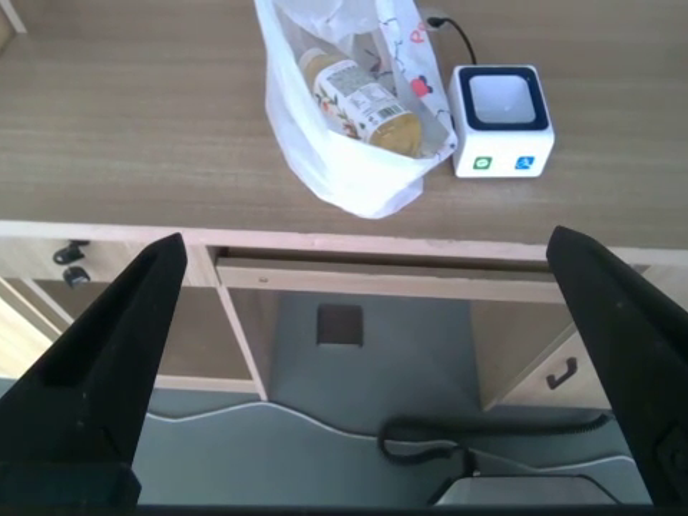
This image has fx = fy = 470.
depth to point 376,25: 57.7 cm
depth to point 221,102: 57.7 cm
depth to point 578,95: 61.7 cm
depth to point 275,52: 44.6 cm
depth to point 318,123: 40.3 cm
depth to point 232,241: 48.0 cm
